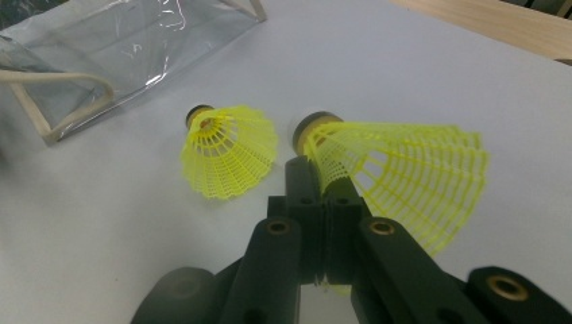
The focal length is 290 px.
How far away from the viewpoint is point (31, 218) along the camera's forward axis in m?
0.214

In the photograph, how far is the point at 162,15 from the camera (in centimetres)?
35.5

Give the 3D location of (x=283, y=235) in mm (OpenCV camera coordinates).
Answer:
(0, 17, 68)

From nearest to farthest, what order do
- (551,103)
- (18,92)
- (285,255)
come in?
(285,255) < (551,103) < (18,92)

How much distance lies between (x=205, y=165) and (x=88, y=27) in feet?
0.976

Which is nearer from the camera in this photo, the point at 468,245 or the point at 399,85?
the point at 468,245

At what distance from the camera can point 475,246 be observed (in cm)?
16.6

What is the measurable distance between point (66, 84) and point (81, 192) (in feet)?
0.472

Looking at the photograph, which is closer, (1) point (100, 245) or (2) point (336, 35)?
(1) point (100, 245)

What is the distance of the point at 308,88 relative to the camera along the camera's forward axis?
10.09 inches

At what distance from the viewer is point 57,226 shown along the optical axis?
207 mm

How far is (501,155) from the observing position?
19.6 cm

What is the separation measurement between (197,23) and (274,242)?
0.335m

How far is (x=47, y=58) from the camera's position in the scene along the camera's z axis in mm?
329

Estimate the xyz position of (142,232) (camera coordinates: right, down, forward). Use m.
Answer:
(-0.096, 0.048, 0.196)

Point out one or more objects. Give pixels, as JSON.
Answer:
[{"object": "clear plastic bag", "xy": [134, 46]}]

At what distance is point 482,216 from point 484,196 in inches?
0.58

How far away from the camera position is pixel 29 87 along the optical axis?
0.979 feet
